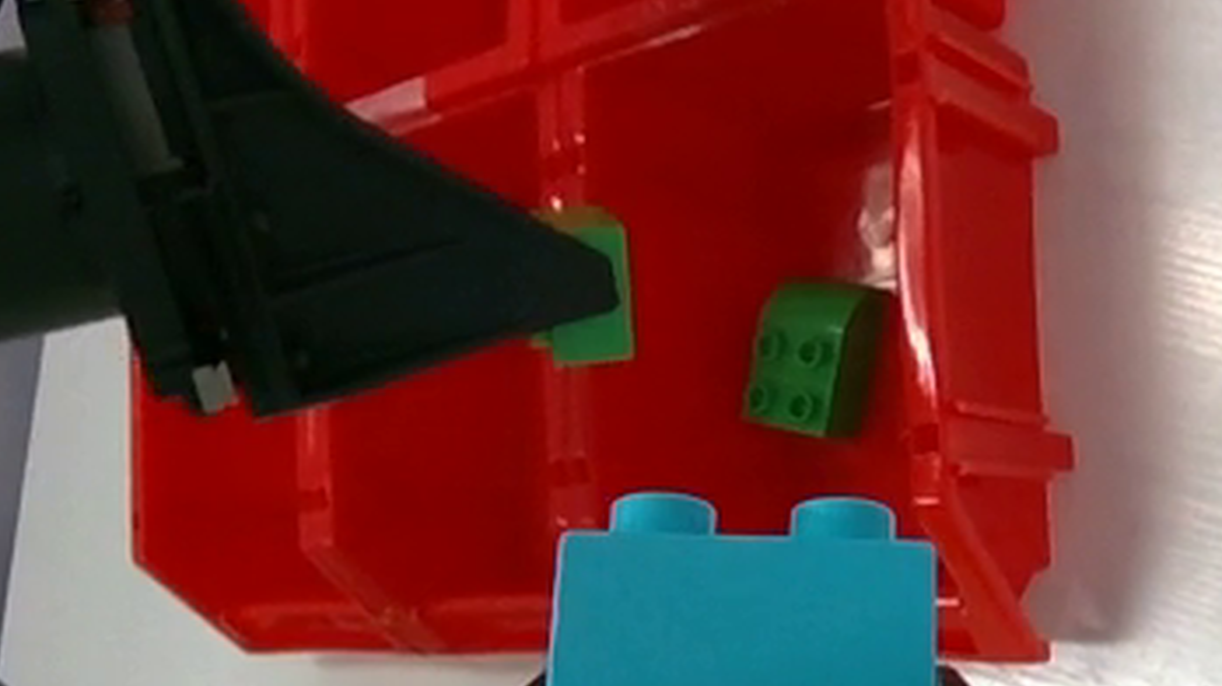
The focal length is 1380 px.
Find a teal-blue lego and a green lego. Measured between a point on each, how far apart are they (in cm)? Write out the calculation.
Teal-blue lego: pixel (744, 677), depth: about 11.2 cm
Green lego: pixel (821, 327), depth: about 40.4 cm
Difference in the image plane: about 7.0 cm
Depth difference = 40.4 - 11.2 = 29.2 cm
Distance = sqrt(difference in the image plane^2 + depth difference^2) = sqrt(7.0^2 + 29.2^2) = 30.0 cm
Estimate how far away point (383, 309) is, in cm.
28.0
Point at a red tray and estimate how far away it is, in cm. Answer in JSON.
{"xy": [712, 22], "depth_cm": 35.1}
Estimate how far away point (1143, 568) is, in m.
0.367
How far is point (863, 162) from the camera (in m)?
0.414
